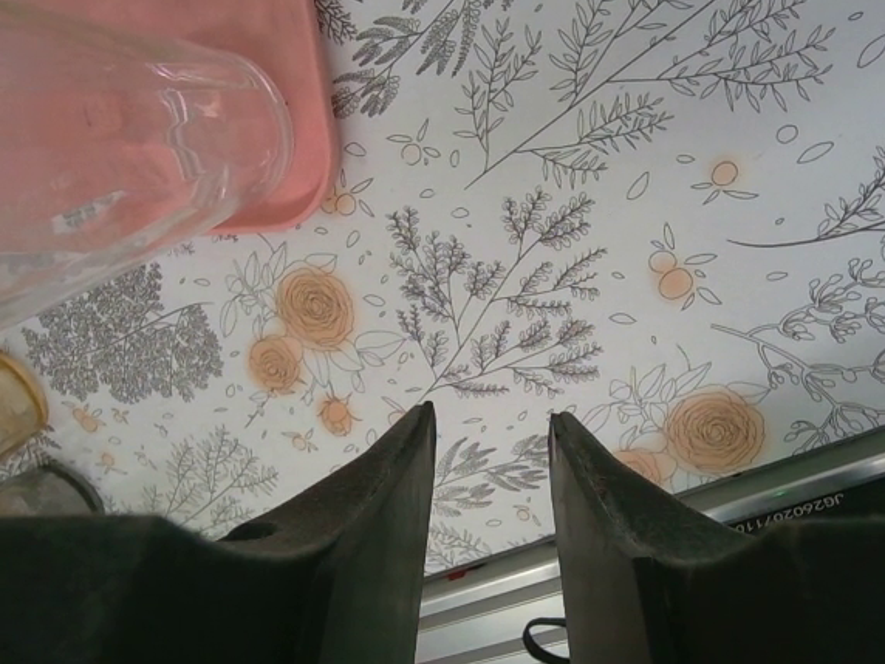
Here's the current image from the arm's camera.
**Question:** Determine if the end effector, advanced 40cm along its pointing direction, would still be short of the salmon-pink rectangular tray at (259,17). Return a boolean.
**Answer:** false

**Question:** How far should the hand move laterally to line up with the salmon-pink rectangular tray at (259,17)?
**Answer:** 8.9cm to the left

